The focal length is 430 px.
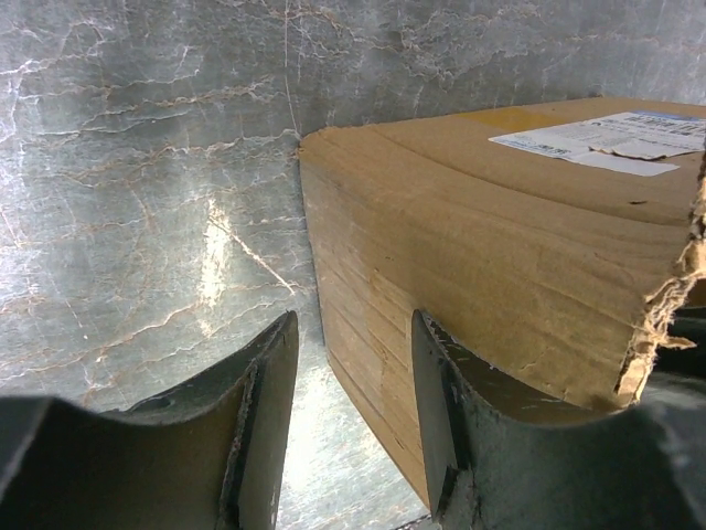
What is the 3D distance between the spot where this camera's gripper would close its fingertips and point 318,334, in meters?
0.130

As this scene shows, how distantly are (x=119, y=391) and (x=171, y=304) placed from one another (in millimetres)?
54

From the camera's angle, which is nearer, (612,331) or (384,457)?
(612,331)

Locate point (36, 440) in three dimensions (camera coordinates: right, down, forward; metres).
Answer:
(-0.025, 0.013, 0.033)

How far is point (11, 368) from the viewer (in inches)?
7.38

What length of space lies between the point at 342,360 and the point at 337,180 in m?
0.115

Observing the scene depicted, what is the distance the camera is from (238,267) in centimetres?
22.5

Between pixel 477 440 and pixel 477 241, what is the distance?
0.216ft

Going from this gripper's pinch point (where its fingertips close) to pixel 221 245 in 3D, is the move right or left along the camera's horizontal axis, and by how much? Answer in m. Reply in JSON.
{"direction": "left", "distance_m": 0.067}

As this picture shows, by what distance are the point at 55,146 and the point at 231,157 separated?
0.067m

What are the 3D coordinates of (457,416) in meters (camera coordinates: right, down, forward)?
(0.018, 0.029, 0.082)

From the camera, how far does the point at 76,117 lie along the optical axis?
6.36 inches

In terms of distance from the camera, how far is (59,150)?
0.535ft

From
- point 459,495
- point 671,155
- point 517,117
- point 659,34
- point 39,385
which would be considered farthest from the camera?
point 659,34

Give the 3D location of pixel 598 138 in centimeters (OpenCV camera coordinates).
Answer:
(10.6, -5.7, 19.1)

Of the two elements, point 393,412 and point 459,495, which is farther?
point 393,412

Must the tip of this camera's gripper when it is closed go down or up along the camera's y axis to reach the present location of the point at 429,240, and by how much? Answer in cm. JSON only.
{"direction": "up", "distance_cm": 2.8}

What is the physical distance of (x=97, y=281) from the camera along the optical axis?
191 mm

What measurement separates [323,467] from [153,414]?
12.08 inches

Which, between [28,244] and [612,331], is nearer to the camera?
[612,331]

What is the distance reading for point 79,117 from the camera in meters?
0.162

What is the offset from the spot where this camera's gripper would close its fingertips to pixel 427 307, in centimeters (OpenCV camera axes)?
(2.6, -0.5, 0.2)

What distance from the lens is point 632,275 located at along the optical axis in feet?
0.302

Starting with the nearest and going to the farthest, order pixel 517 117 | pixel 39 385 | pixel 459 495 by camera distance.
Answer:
pixel 459 495
pixel 39 385
pixel 517 117

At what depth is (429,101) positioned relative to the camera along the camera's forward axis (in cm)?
24.2

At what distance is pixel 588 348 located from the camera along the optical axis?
0.102 metres

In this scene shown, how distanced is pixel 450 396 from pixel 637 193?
0.093 metres
